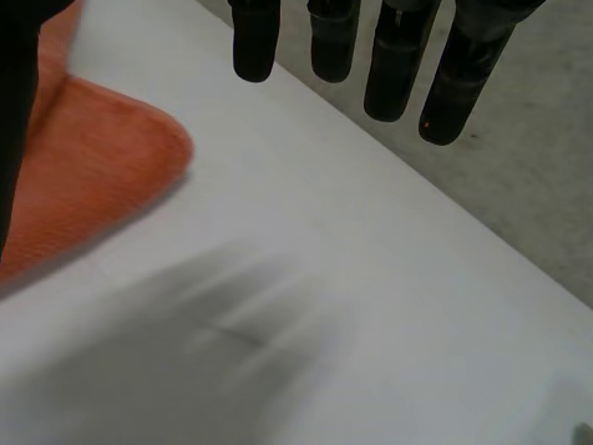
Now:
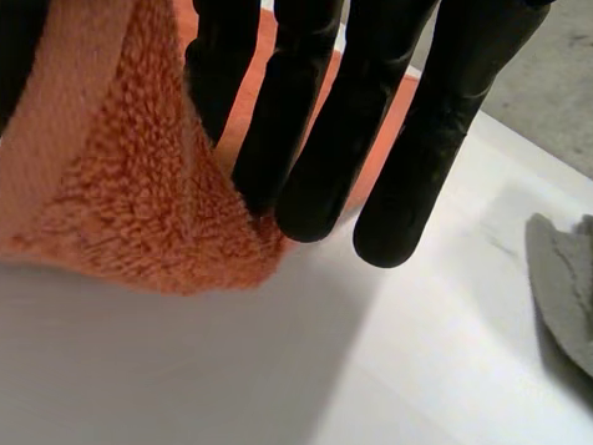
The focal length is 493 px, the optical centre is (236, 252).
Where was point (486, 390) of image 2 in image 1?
out of view
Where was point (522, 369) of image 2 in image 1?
out of view
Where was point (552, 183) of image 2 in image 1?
out of view
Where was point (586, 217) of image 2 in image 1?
out of view
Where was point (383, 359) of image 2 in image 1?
out of view
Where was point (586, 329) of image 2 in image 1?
out of view
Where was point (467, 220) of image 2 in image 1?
[518, 434]
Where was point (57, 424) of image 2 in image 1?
out of view
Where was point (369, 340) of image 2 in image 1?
out of view
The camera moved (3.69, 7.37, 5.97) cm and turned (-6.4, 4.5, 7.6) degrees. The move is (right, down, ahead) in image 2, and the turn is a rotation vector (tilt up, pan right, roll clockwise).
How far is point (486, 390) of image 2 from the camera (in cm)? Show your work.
Same point in image 1: out of view, so can't triangulate
Estimated depth ≈ 16.0 cm
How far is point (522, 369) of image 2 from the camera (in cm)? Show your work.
Same point in image 1: out of view, so can't triangulate
Estimated depth ≈ 17.8 cm
